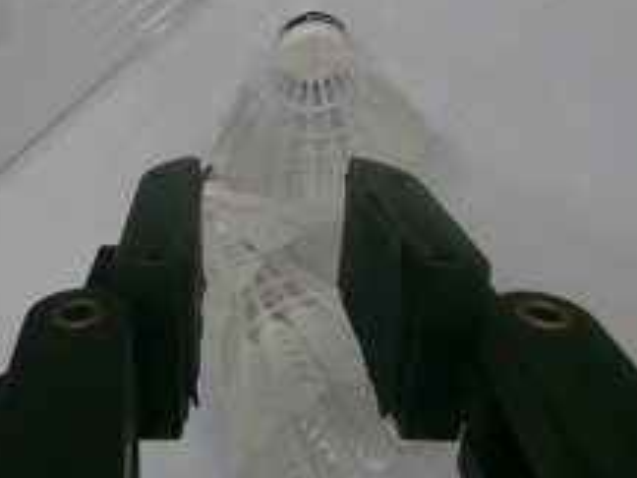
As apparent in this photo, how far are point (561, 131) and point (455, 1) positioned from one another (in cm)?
6.9

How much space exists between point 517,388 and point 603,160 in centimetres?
17.8

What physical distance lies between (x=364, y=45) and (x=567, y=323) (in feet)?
0.639

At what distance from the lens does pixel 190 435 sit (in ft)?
0.626

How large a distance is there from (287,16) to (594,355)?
0.719 feet

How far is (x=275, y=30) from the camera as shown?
256mm

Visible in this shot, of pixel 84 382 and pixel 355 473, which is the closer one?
pixel 84 382

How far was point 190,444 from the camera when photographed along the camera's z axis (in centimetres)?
19.0

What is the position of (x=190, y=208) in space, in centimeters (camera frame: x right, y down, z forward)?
(-1.8, -0.4, 8.9)

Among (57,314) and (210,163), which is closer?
(57,314)

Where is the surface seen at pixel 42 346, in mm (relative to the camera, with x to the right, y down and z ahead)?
(-28, 11, 63)

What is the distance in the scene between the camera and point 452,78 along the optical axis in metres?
0.241

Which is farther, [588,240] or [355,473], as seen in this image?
[588,240]

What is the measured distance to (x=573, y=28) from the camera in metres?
0.248

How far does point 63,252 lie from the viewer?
8.59 inches

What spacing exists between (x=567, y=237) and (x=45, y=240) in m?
0.174

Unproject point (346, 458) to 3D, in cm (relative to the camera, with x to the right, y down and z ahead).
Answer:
(0.7, 6.1, 18.6)

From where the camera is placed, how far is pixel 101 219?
223 millimetres

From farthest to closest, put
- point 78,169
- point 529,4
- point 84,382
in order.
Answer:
point 529,4
point 78,169
point 84,382

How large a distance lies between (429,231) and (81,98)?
204 mm

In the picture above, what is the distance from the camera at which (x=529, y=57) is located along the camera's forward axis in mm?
243

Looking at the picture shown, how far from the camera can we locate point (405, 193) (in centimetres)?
9.4

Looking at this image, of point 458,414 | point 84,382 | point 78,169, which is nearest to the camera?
point 84,382
